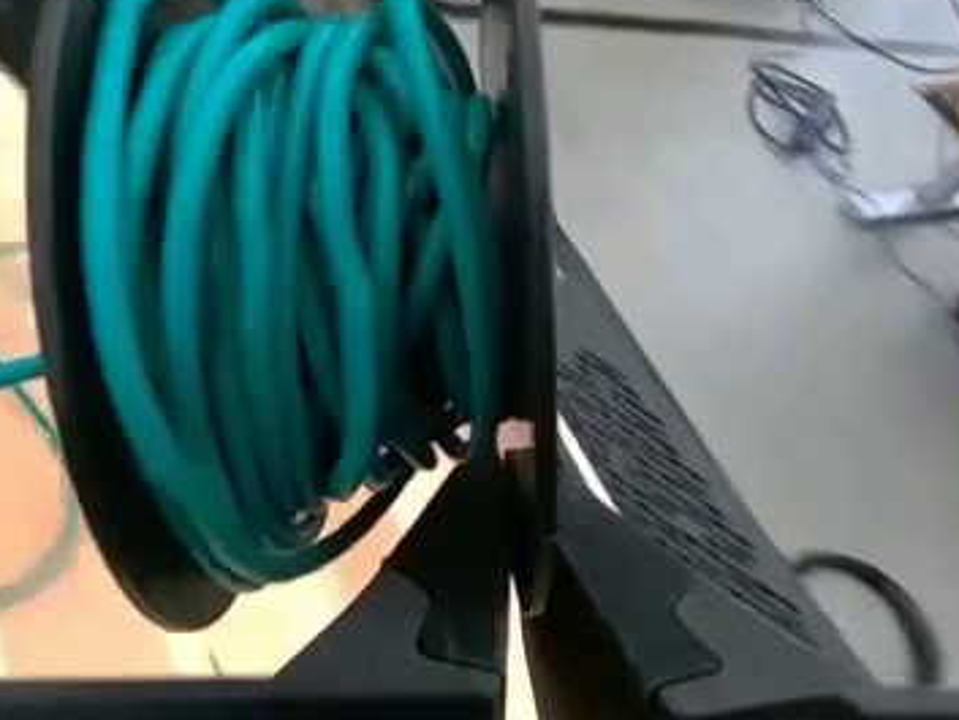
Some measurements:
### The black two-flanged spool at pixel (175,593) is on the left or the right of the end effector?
For the black two-flanged spool at pixel (175,593), it's left.

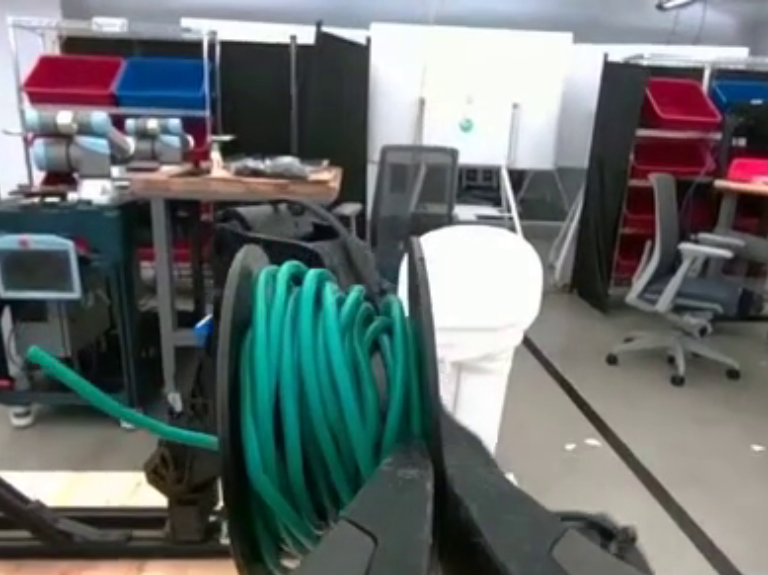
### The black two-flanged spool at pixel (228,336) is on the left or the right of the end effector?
For the black two-flanged spool at pixel (228,336), it's left.

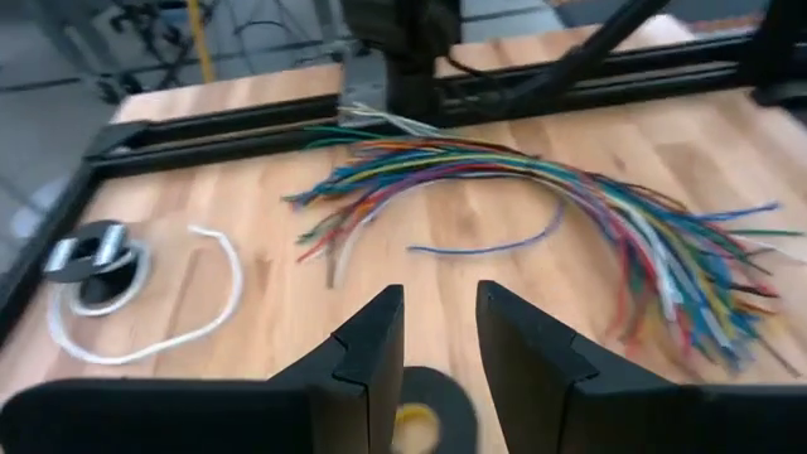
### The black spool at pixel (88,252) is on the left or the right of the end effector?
For the black spool at pixel (88,252), it's left.

